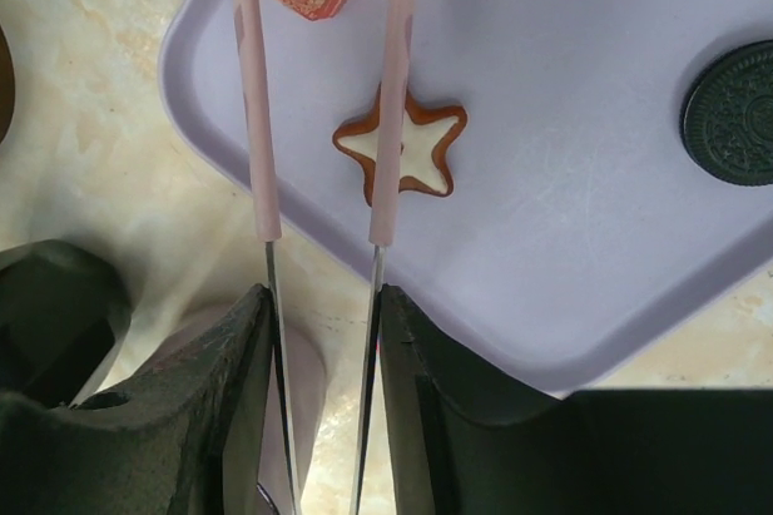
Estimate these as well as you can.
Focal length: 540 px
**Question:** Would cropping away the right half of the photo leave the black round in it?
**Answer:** no

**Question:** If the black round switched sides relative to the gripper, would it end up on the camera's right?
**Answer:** no

